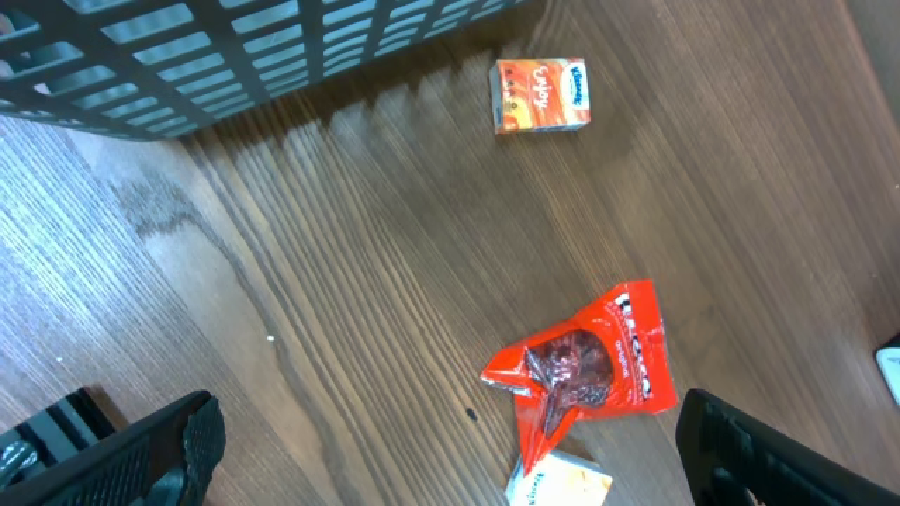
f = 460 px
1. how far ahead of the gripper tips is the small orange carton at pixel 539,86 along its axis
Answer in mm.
300 mm.
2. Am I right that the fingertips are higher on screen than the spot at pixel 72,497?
Yes.
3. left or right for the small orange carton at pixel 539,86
Right.
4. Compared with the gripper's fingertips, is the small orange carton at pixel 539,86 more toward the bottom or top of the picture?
Top.
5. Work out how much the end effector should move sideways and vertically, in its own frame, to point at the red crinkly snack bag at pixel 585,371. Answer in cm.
Right: 10.3 cm, then down: 15.8 cm.
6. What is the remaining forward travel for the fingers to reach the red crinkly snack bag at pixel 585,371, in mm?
199 mm.
